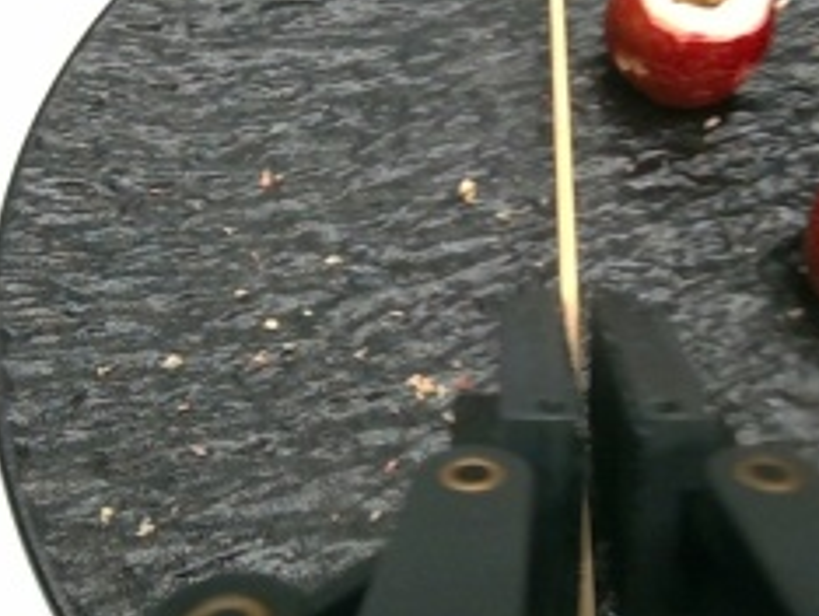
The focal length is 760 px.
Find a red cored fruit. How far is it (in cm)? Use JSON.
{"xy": [691, 12], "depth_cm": 13.4}
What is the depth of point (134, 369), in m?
0.109
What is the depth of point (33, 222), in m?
0.114
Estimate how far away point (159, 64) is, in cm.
13.2
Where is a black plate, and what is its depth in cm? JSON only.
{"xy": [225, 309], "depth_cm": 11.7}
